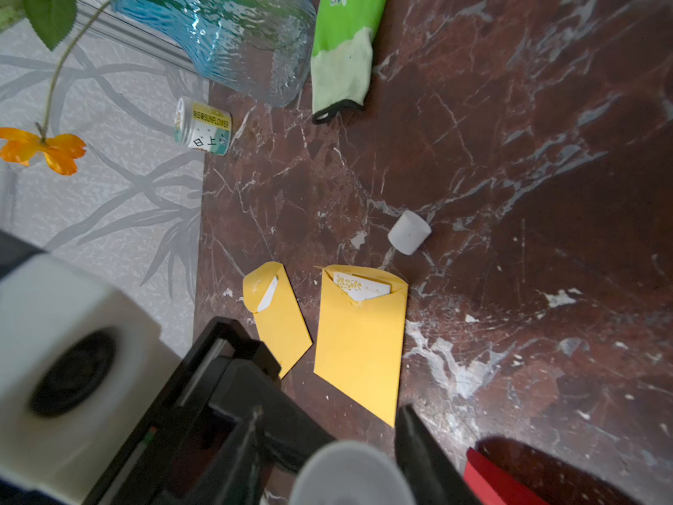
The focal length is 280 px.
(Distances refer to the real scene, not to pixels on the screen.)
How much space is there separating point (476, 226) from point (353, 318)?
0.438ft

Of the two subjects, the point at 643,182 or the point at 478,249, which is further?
the point at 478,249

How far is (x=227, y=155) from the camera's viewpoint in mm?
561

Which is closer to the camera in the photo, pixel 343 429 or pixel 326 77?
pixel 343 429

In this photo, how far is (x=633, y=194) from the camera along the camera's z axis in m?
0.141

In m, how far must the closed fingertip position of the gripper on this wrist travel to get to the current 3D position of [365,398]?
0.179

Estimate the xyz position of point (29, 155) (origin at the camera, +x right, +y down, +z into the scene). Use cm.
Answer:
(-33.3, -9.8, 29.7)

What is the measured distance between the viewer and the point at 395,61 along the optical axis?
0.253 m

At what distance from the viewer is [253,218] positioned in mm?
458

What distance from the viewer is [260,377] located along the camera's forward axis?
11.6cm

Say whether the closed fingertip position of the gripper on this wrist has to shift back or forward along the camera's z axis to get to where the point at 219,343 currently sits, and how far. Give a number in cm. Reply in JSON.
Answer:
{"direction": "forward", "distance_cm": 4.0}

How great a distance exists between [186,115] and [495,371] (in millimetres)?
567

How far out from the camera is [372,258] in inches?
10.33

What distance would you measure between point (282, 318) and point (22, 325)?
1.075 ft

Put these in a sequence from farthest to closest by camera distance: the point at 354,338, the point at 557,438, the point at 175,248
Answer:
the point at 175,248 → the point at 354,338 → the point at 557,438

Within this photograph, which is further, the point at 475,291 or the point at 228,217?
the point at 228,217

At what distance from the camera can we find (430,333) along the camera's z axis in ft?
0.704

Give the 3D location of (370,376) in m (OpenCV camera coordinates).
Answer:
(0.029, 0.103, 0.254)

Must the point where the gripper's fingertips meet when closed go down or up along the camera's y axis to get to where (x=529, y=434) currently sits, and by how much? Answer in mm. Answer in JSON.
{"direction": "down", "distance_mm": 46}

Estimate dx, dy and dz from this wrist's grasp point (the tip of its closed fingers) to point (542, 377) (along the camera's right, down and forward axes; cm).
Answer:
(11.8, 1.4, 6.8)

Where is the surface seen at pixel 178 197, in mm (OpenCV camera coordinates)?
(-397, -128, 701)

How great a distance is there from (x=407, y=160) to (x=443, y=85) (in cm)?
5.5

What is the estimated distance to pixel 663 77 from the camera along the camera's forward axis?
13.5cm

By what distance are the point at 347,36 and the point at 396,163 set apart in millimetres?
142

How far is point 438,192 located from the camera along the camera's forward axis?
0.215 m

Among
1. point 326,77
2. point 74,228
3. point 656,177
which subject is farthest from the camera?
point 74,228

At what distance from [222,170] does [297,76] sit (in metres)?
0.291
